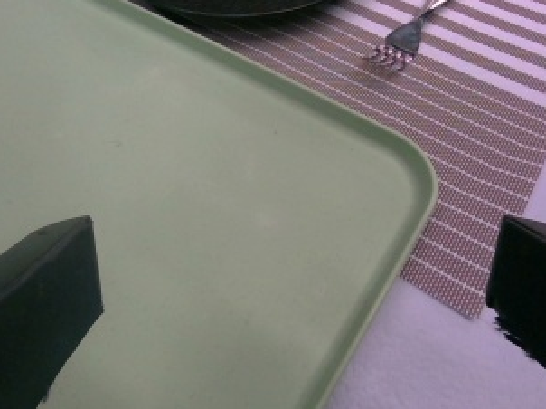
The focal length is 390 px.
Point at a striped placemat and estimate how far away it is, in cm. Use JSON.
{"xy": [476, 102], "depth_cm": 24.5}
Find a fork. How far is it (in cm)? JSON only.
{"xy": [393, 55], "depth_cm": 26.4}
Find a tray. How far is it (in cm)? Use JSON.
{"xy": [65, 111], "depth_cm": 24.3}
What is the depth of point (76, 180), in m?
0.22
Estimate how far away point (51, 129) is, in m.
0.24
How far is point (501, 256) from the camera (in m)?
0.09
